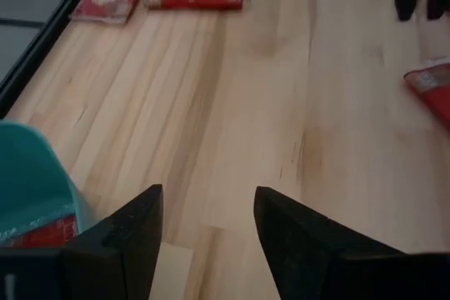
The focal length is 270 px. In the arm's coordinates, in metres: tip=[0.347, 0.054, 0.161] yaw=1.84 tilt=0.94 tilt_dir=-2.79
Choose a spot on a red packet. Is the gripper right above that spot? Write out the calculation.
Red packet: pixel (430, 80)
Spot straight below the gripper: (219, 273)
Offset right in the picture ≈ 0.254 m
Offset up in the picture ≈ 0.194 m
Picture right, in the arm's axes = (cos(yaw), sin(yaw)) = (cos(1.84), sin(1.84)) = (-0.266, 0.964)
Picture up, in the arm's axes = (-sin(yaw), cos(yaw)) = (-0.964, -0.266)
Move = offset right × picture right + offset up × picture up = 0.254 × (-0.266, 0.964) + 0.194 × (-0.964, -0.266) = (-0.255, 0.193) m
New position = tip + move = (0.347, 0.054) + (-0.255, 0.193) = (0.092, 0.247) m
Distance to move = √((-0.255)² + 0.193²) = 0.320 m
Lined up (within 0.02 m)? 0.320 ≥ 0.02, so no
